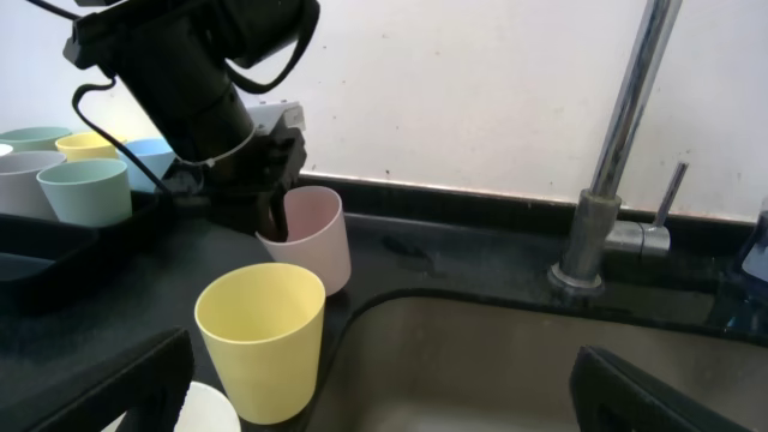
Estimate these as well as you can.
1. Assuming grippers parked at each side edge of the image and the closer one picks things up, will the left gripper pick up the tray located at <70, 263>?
yes
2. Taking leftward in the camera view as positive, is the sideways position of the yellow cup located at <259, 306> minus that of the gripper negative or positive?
positive
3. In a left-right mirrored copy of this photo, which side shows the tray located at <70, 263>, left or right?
right
